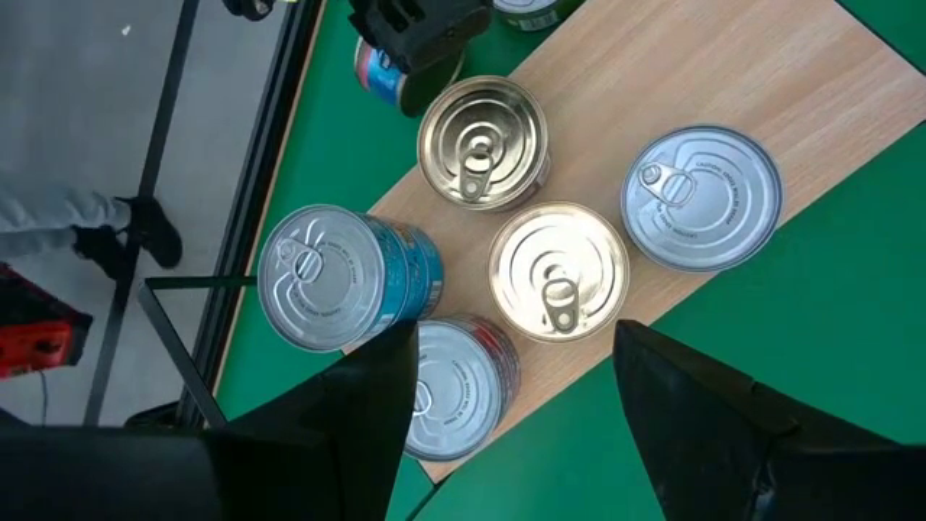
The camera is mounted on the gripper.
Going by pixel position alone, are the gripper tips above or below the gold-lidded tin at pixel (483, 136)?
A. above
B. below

B

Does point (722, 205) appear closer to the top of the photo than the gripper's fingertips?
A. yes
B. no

A

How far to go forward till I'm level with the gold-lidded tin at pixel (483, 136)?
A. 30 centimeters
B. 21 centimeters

B

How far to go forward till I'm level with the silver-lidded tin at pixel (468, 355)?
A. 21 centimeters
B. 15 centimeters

B

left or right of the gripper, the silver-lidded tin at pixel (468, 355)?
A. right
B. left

B

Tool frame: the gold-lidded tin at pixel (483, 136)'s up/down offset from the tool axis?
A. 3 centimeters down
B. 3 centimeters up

B

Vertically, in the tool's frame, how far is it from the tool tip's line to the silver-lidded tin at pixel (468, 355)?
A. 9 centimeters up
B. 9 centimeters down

B

